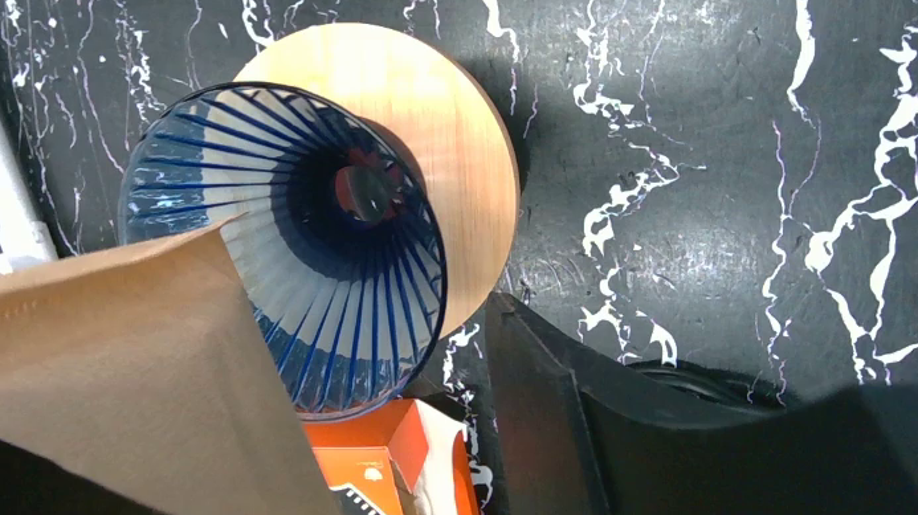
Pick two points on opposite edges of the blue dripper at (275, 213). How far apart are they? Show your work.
Actual size: about 9.0 cm
Edge pixels: (168, 109), (427, 359)
Size in pixels = sqrt((427 - 168)^2 + (359 - 109)^2) = 360 px
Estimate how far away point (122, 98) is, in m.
0.402
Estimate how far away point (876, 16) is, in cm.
25.5
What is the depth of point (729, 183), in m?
0.291
